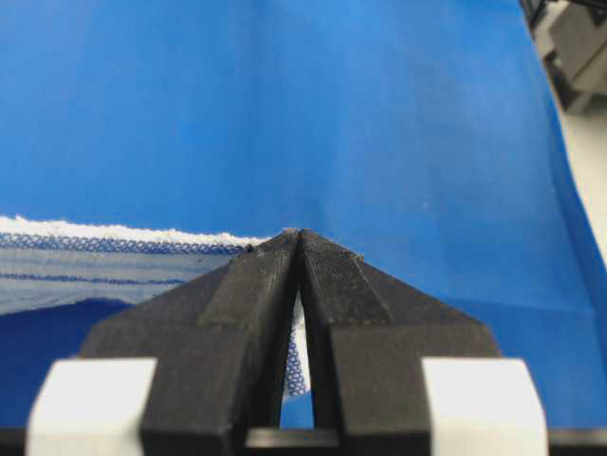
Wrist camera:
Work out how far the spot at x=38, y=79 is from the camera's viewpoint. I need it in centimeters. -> 33.7 cm.
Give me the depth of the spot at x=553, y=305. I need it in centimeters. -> 35.3 cm.
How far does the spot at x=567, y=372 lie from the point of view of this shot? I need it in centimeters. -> 33.1 cm.
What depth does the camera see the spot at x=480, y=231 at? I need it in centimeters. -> 36.8 cm.
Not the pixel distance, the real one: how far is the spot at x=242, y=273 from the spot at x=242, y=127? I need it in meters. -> 0.248 m.
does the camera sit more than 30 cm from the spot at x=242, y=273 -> Nope.
